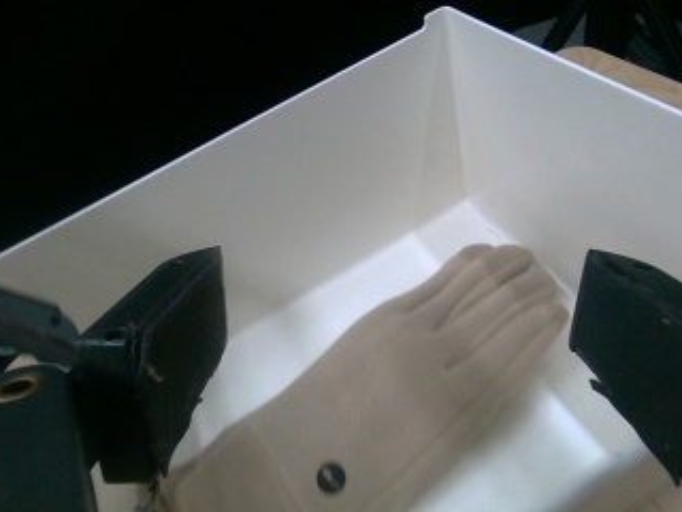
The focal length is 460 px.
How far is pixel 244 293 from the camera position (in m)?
0.31

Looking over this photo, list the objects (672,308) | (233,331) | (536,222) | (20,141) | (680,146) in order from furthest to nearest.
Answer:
(20,141)
(233,331)
(536,222)
(680,146)
(672,308)

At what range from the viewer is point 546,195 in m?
0.25

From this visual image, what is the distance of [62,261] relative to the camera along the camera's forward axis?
0.804ft

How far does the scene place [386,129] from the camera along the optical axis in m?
0.28

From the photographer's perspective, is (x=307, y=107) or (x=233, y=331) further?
(x=233, y=331)

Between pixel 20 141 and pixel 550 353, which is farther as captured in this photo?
pixel 20 141

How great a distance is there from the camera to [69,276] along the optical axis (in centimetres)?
25.1

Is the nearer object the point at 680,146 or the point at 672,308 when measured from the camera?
the point at 672,308

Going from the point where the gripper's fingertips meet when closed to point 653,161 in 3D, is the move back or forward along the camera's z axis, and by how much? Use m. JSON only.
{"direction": "forward", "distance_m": 0.060}

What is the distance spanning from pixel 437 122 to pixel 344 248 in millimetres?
105

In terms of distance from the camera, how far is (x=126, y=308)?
6.6cm

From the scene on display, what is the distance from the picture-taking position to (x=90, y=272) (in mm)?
256

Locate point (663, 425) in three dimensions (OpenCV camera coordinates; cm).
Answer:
(4.9, 2.6, 6.9)

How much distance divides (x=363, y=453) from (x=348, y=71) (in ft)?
0.66

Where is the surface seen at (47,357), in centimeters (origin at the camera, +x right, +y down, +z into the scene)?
(-9.5, 3.3, 15.2)

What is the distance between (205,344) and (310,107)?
0.639ft

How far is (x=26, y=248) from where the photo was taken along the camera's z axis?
0.763 feet

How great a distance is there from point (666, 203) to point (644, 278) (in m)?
0.13

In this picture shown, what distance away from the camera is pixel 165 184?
245 mm

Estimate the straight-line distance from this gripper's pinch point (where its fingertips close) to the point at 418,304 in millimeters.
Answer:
162

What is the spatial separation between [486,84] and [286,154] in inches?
4.59

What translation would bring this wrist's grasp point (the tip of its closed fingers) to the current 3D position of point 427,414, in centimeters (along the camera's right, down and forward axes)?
(3.3, 7.6, 12.8)

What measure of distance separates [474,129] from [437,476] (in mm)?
200

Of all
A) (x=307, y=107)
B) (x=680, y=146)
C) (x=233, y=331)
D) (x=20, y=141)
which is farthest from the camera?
(x=20, y=141)

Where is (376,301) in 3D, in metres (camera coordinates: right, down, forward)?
(0.024, 0.031, 0.315)

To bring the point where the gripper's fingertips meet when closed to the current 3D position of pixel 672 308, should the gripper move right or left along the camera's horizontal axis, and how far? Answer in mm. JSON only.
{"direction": "right", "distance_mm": 37}
